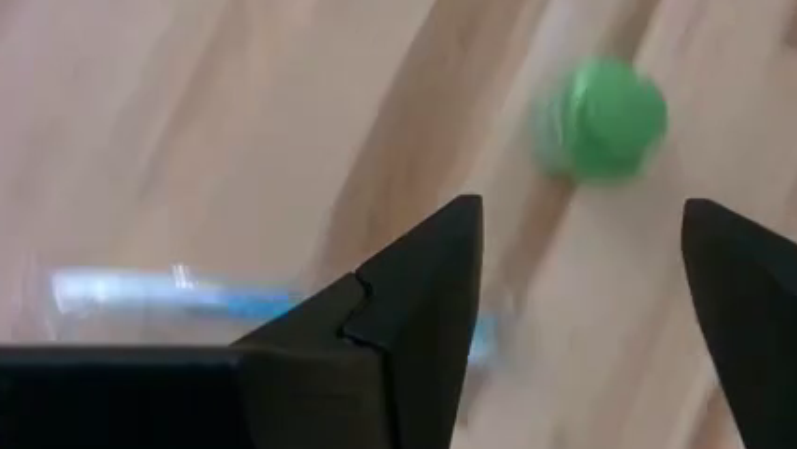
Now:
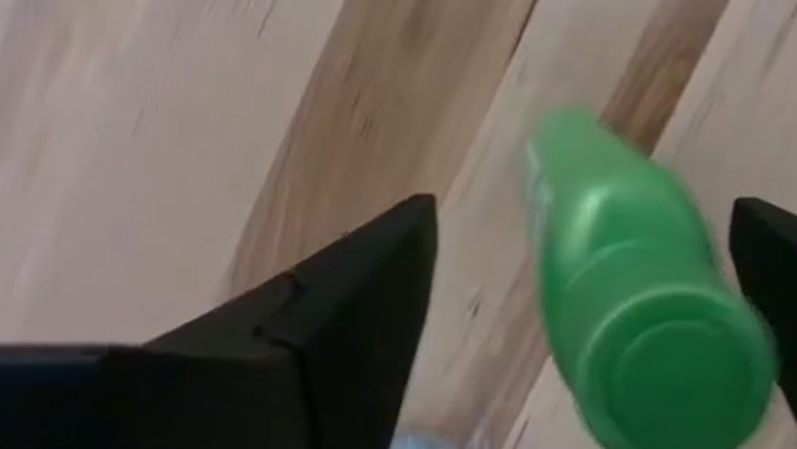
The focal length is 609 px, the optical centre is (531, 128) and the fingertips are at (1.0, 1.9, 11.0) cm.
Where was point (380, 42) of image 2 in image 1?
[444, 47]
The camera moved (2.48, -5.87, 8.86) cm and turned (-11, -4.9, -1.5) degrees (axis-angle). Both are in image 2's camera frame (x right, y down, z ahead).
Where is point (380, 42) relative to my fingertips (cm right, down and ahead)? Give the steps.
In image 1: (444, 47)
Lens distortion: small
Corrected for the turn = (444, 47) rotated by (11, 4.9, 1.5) degrees = (498, -77)
Disparity in y = -77 - 42 = -119 px
Pixels from centre = -77 - 128 = -205 px
Depth = (focal length * move down - pixels from centre * move ahead) / disparity = (609 * (-5.87) - (-205) * 8.86) / (-119) = (-3574.83 - (-1816.3)) / (-119) = -1758.53 / (-119) = 14.8 cm
Right of the camera = (x - centre x) * depth / focal length = (380 - 531) * 14.8 / 609 = -3.7 cm
Down from the camera = (y - centre y) * depth / focal length = (42 - 128) * 14.8 / 609 = -2.1 cm
From the fingertips = (right, down, depth) - fingertips = (-3.7, -2.1, 14.8) - (1.0, 1.9, 11.0) = (-4.7, -4.0, 3.8) cm
Between the fingers? no
